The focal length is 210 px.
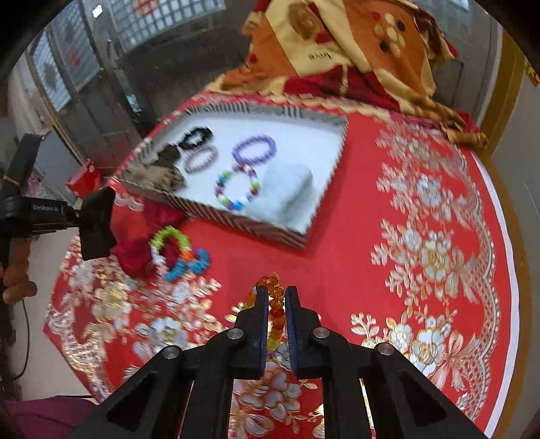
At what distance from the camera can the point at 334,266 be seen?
0.659 ft

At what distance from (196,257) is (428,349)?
264mm

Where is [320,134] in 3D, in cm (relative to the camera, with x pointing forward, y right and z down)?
(30.2, 7.9, -17.1)

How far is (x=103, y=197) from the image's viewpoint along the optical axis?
0.20 m

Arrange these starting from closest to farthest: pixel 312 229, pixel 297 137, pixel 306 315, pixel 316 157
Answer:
pixel 306 315
pixel 312 229
pixel 316 157
pixel 297 137

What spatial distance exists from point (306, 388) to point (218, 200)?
0.23 meters

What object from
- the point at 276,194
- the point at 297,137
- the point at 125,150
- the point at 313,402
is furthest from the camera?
the point at 125,150

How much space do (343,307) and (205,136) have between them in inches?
13.16

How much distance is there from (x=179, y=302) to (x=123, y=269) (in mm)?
77

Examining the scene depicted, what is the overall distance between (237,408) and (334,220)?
0.722ft

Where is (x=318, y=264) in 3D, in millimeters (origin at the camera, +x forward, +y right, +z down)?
(204, 46, 25)

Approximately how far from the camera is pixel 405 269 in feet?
0.62

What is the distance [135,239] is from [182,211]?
0.229ft

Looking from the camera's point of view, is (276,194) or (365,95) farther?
(365,95)

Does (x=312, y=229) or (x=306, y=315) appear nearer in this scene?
(x=306, y=315)

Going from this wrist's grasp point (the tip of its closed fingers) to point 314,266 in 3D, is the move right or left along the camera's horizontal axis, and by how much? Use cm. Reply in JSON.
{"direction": "right", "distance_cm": 4.1}

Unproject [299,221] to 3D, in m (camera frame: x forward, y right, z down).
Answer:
(0.227, 0.030, -0.020)

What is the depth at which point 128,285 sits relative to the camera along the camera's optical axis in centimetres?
21.2

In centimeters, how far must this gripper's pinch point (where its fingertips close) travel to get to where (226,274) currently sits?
9.2

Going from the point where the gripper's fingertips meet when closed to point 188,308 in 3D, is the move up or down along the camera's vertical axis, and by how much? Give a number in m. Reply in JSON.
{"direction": "down", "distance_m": 0.034}

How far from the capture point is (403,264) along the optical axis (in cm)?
19.2

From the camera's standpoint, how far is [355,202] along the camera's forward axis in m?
0.24

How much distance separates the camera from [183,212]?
24.2 cm

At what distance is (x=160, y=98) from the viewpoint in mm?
807

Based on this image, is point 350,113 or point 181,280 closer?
point 181,280

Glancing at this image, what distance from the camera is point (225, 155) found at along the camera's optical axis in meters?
0.30

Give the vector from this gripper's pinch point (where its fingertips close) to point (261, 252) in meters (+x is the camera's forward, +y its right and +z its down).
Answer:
(0.088, -0.012, -0.023)
